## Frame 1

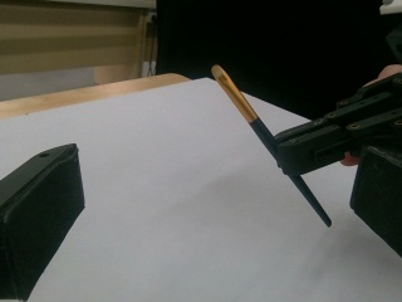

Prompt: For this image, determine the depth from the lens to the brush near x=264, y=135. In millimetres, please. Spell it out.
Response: One hundred seventy-seven millimetres.

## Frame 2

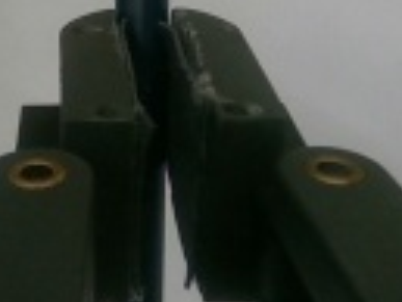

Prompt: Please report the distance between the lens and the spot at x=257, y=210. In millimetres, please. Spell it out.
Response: Eighty millimetres.

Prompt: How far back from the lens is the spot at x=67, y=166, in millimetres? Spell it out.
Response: Seventy-three millimetres.

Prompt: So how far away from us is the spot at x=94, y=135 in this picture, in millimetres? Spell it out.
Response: Seventy-six millimetres.

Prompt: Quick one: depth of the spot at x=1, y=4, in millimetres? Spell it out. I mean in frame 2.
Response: Two hundred fifty-four millimetres.

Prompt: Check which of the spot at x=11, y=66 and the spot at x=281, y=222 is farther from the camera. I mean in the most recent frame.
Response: The spot at x=11, y=66.

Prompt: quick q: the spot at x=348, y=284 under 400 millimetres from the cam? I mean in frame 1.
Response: Yes.

